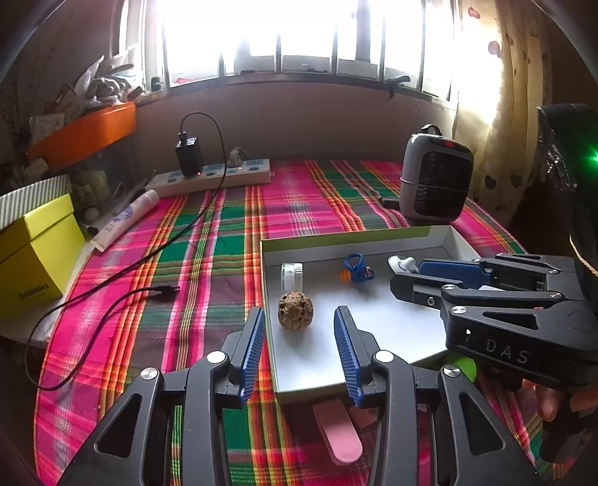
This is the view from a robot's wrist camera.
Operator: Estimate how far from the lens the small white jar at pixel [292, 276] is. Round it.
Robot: 20 centimeters
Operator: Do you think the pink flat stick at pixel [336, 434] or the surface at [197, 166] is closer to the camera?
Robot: The pink flat stick at pixel [336, 434]
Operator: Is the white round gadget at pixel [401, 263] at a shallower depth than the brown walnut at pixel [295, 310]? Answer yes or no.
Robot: No
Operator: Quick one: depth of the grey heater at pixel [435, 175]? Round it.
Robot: 27 centimeters
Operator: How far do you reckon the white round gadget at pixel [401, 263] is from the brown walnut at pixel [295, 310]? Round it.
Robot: 12 centimeters
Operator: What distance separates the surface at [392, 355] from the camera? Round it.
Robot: 8 centimeters
